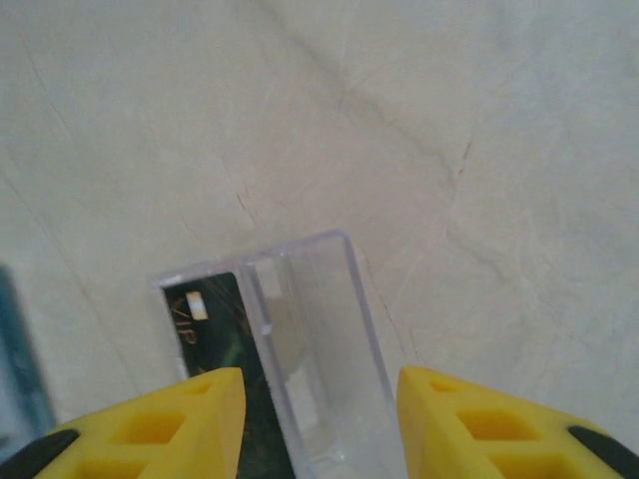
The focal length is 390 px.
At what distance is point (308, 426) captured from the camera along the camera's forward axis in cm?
18.6

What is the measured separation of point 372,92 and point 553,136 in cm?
9.9

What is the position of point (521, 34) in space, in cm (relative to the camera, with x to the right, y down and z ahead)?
(10.7, -10.7, 20.2)

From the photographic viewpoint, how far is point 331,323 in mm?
188

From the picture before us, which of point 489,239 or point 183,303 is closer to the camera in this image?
point 183,303

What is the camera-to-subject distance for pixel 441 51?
196 mm

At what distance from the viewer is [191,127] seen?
18.1 cm

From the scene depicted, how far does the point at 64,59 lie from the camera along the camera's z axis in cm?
17.4

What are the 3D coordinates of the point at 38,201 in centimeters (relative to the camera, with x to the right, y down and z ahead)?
(-12.3, -1.8, 17.2)

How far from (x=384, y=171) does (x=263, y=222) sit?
2.53 inches

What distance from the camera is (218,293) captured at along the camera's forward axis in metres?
0.156

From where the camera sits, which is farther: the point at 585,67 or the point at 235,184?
the point at 585,67

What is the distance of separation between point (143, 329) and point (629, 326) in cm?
24.9

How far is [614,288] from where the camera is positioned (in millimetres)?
207

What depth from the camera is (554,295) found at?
203 mm

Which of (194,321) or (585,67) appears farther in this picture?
(585,67)

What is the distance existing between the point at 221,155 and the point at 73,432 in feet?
0.455
